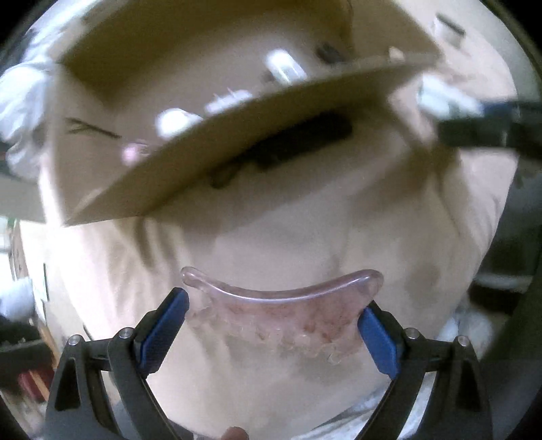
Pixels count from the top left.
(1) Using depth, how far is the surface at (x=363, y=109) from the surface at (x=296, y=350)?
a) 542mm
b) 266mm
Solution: b
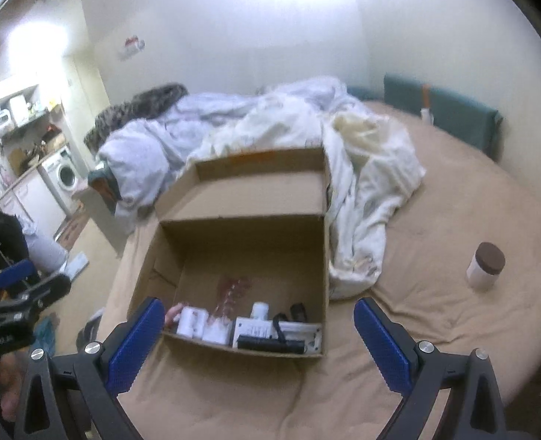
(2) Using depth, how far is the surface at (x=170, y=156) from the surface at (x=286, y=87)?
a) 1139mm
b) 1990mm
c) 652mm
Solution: a
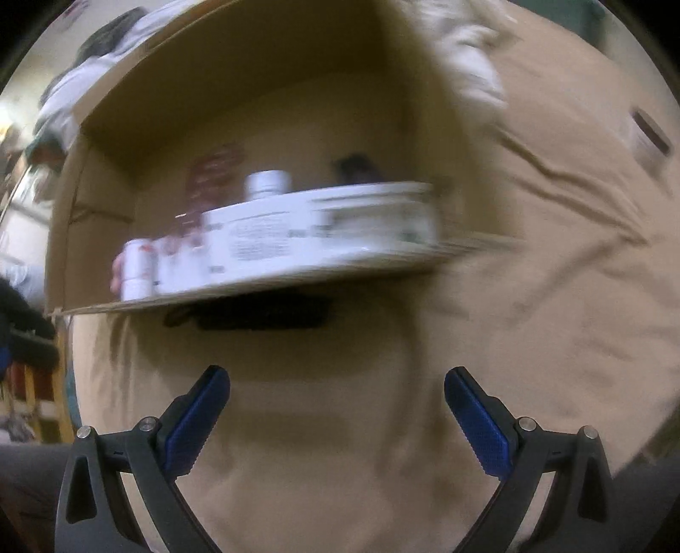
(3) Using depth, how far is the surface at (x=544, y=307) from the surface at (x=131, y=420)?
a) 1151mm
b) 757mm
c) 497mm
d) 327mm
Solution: d
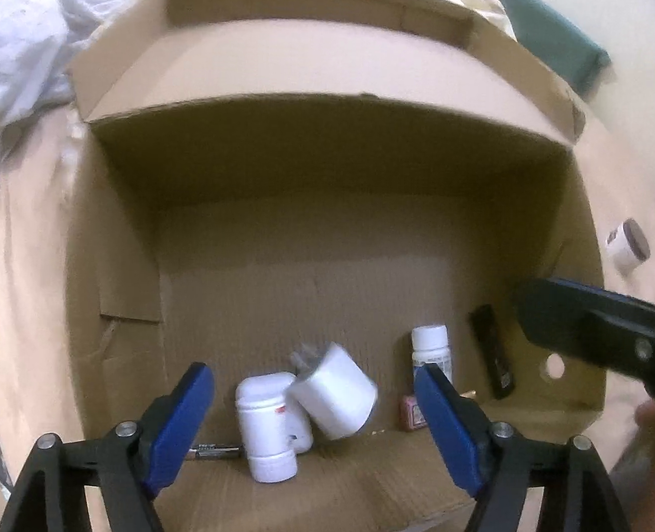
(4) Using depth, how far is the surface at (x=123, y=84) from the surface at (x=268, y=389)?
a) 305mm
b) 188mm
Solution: b
